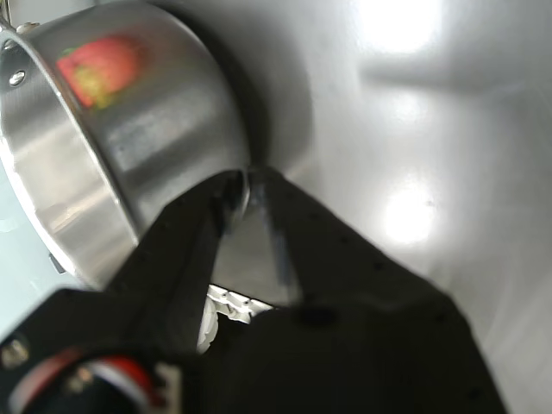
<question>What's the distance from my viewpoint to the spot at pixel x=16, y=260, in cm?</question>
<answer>46.1 centimetres.</answer>
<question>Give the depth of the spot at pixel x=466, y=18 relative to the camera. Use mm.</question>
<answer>111 millimetres.</answer>
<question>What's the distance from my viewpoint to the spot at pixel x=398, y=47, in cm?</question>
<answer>13.7 centimetres.</answer>
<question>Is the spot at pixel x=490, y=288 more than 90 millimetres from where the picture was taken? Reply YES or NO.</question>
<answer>YES.</answer>
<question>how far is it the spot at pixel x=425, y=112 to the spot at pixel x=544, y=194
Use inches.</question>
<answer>2.7 inches.</answer>
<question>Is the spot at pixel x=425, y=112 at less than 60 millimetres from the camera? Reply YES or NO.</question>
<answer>NO.</answer>
